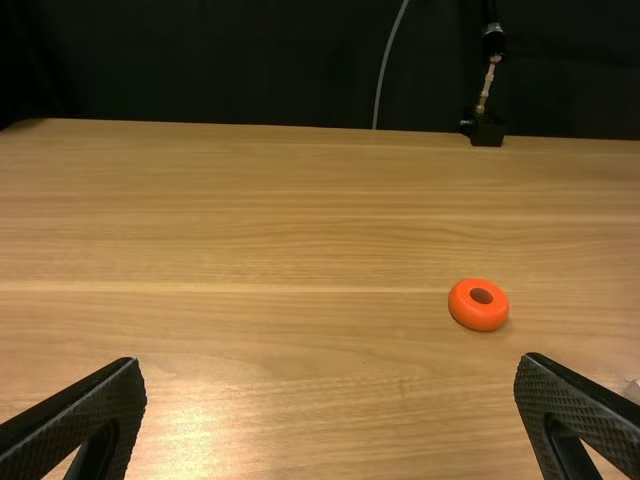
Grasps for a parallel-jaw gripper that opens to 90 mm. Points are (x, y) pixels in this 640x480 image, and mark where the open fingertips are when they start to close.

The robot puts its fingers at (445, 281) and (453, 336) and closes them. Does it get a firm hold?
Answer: No

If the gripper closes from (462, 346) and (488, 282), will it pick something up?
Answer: Yes

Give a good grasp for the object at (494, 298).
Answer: [[434, 293], [519, 330]]

